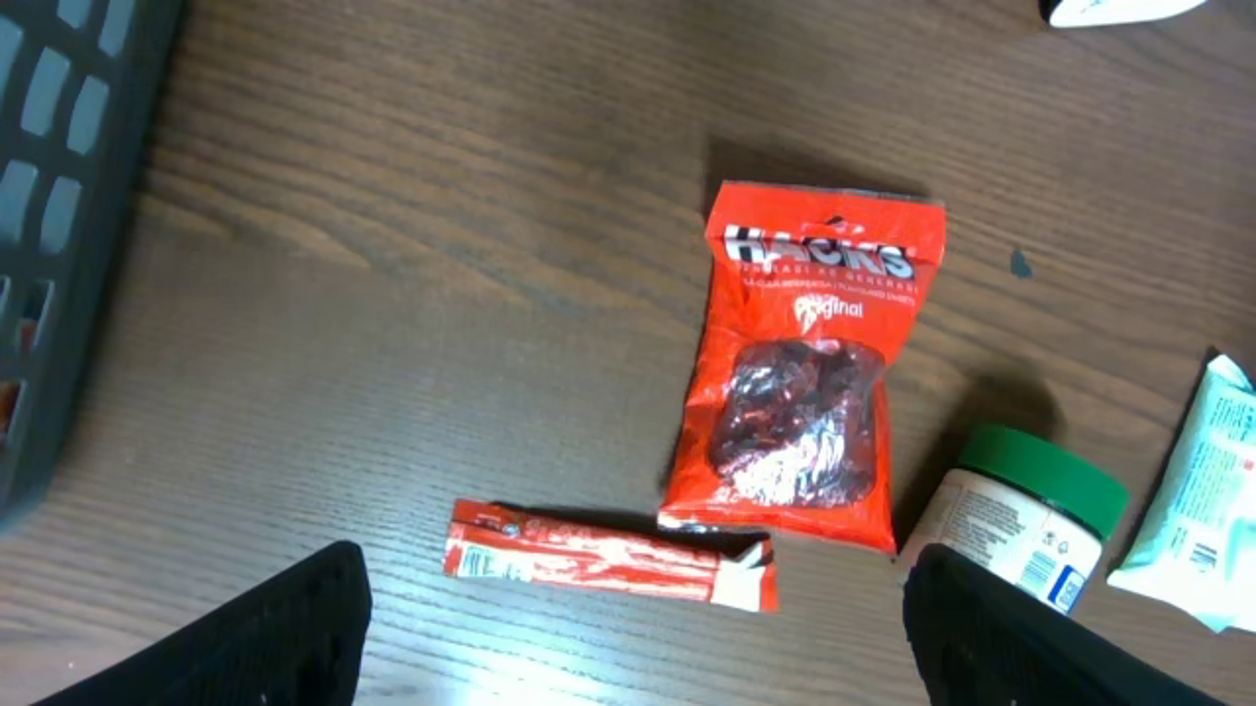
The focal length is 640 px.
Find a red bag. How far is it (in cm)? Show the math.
Location: (827, 253)
Edge pixels: (778, 527), (833, 190)
Span in the image = sqrt((833 - 778)^2 + (527 - 190)^2) = 341 px
Actual span ≈ 15.1 cm
Distance = focal length * actual span / span in the image = 640 * 15.1 / 341 = 28.3 cm
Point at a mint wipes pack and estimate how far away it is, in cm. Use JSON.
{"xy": [1188, 567], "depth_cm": 32.4}
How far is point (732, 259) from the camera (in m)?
0.283
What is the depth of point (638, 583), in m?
0.292
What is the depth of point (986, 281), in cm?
32.3
